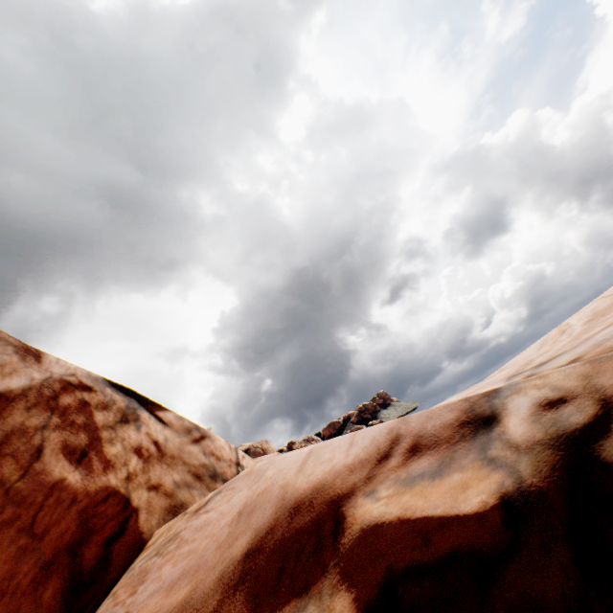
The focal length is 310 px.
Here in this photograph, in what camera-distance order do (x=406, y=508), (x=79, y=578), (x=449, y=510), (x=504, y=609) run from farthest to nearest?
(x=79, y=578) > (x=406, y=508) > (x=449, y=510) > (x=504, y=609)

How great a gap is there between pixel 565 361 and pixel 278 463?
4218mm

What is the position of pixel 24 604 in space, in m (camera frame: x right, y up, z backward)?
(-3.72, -3.94, -4.05)

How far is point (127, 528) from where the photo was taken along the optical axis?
17.0ft

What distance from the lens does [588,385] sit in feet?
8.27

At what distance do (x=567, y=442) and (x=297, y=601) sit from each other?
237cm

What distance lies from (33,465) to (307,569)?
4835 millimetres

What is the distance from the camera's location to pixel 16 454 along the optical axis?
4730 mm

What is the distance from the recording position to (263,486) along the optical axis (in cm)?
457

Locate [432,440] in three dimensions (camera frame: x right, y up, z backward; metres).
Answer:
(1.28, -1.36, -3.11)

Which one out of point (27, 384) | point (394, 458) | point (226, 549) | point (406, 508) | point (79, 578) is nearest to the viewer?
point (406, 508)

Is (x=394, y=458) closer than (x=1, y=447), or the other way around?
(x=394, y=458)

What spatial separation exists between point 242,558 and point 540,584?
296 cm

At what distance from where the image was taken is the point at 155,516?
5609 mm

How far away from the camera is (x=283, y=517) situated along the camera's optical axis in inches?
139

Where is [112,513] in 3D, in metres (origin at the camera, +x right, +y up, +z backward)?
(-3.26, -3.49, -5.16)

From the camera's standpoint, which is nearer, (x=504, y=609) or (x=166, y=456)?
(x=504, y=609)

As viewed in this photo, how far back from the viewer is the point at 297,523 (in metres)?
3.27

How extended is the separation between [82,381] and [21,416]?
138cm

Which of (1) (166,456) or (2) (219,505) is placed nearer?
(2) (219,505)

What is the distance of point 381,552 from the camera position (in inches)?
90.3

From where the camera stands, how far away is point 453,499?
7.63 feet

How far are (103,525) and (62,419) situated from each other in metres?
1.99
